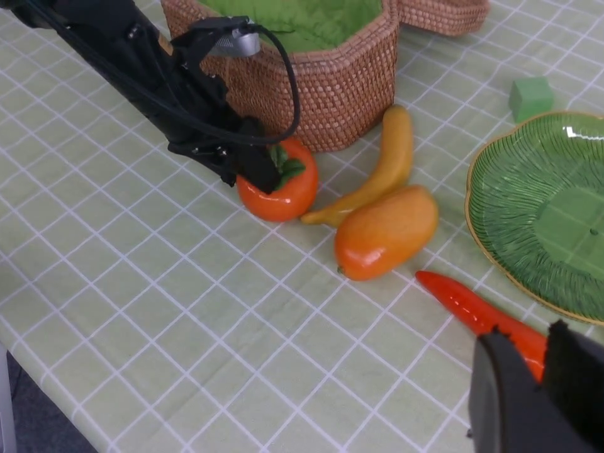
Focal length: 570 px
1. Can you tell if pixel <87, 153> is more than 1 m away from the camera?
No
2. What's the depth to pixel <21, 189>?
0.656 m
3. whats closer to the camera pixel <290, 72> or pixel <123, 180>
Pixel <290, 72>
4. Quick check: how far is pixel <175, 265> from pixel <123, 180>?
0.141 m
5. depth from camera for pixel <259, 417>
0.471 m
6. Calculate the distance from pixel <474, 212> to pixel <87, 153>.
0.446 m
